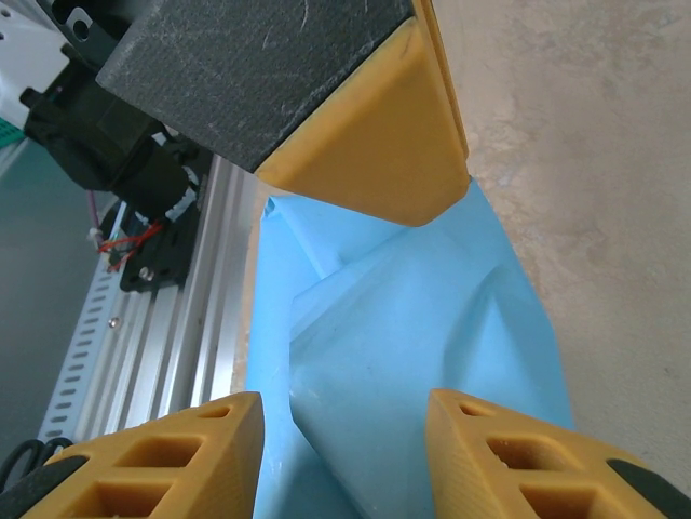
- Between point [563, 172] and point [289, 452], how far is it?
A) 100.4 centimeters B) 52.3 centimeters C) 27.2 centimeters D) 192.8 centimeters
- C) 27.2 centimeters
- Find the distance between point [623, 331] and point [510, 30].
A) 29.0 centimeters B) 8.2 centimeters C) 54.7 centimeters D) 15.4 centimeters
- A) 29.0 centimeters
- Is point [35, 134] less than 20 centimeters away from where the picture was taken?
A) No B) Yes
- A) No
- Which one is deeper in the image, point [544, 337] or point [510, 30]?
A) point [510, 30] B) point [544, 337]
- A) point [510, 30]
- Work out how far point [563, 172] is from the camera's viewpoint.
A) 10.0 centimeters B) 29.0 centimeters C) 17.0 centimeters D) 5.9 centimeters
- B) 29.0 centimeters
- Please tell me the depth of point [282, 420] as seen from the camera.
A) 7.2 centimeters B) 10.3 centimeters
- B) 10.3 centimeters
